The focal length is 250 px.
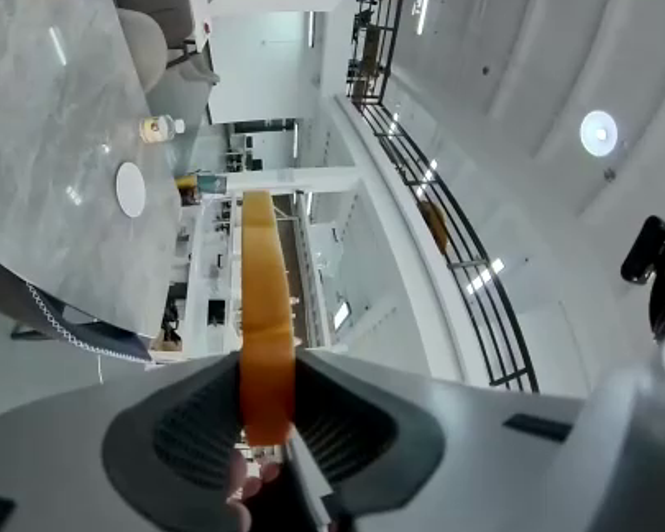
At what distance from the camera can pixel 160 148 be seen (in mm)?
660

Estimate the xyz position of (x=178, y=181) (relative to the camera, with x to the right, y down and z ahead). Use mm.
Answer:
(-1639, -901, 2217)

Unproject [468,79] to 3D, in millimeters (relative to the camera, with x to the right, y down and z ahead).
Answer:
(3404, -4050, 4708)

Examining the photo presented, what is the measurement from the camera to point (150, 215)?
61.7cm

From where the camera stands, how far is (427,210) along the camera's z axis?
3383mm

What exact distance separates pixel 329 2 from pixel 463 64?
4527mm

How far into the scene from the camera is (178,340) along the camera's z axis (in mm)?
2020

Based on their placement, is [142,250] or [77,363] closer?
[142,250]

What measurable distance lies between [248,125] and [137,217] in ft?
20.051

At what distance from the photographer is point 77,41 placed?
199mm

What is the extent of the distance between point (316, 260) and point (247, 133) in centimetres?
479.5

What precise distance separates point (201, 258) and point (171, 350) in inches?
38.67

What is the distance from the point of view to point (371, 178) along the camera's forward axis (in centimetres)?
304.1

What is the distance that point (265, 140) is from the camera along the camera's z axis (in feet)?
18.406

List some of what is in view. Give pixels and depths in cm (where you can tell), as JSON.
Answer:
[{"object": "plate", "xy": [128, 191], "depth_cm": 47.7}, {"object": "orange crust", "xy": [260, 302]}]

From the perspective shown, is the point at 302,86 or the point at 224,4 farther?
the point at 302,86

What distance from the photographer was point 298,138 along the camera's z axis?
579.0 centimetres

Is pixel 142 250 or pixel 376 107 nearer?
pixel 142 250
